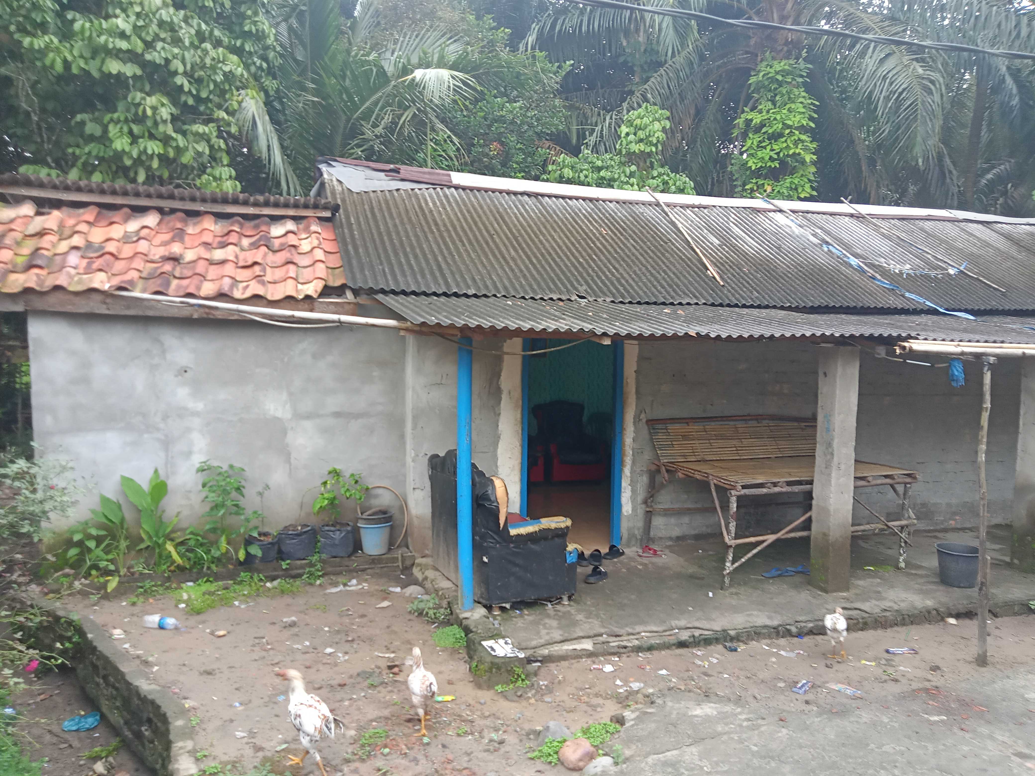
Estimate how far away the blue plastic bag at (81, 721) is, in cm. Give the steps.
Opposite edges: (62, 728), (100, 718)
Physical span ≈ 24.6 cm
Span in pixels = √((100 − 62)² + (728 − 718)²) = 39 px
Focal length ≈ 840 px
Depth = focal length × physical span / span in pixels = 840 × 24.6 / 39 = 529.8 cm
